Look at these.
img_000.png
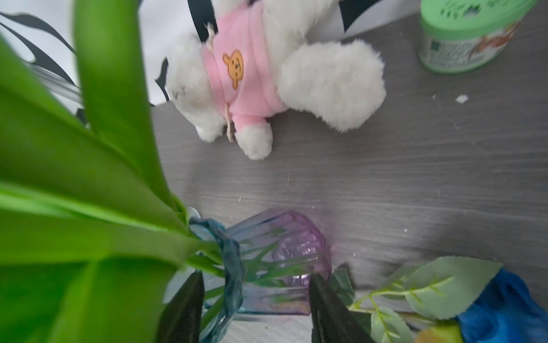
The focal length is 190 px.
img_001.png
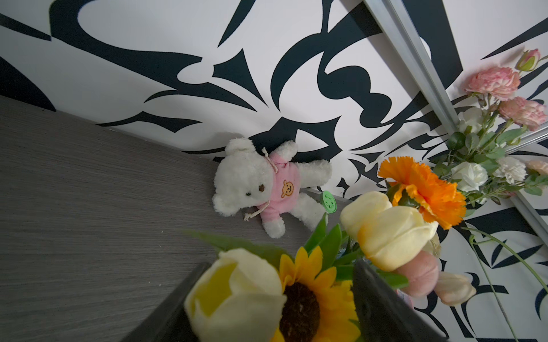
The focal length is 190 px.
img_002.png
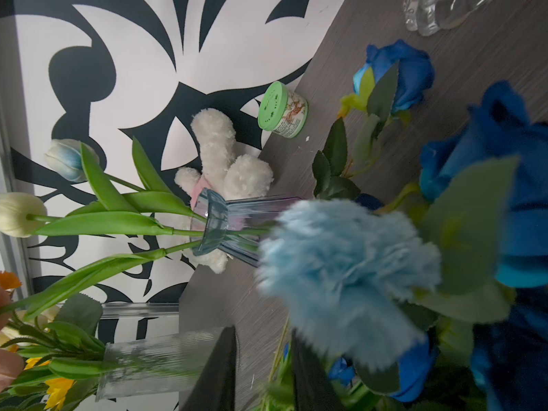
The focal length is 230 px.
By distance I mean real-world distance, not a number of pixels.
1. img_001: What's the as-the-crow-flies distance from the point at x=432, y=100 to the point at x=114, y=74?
557 millimetres
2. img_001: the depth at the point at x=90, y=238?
258 millimetres
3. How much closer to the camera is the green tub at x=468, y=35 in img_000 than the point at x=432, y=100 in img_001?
234 millimetres
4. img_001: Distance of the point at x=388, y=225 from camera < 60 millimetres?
no
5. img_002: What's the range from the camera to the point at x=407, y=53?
175 millimetres
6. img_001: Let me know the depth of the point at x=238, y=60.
296 millimetres
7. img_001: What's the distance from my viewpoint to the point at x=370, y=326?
77 millimetres
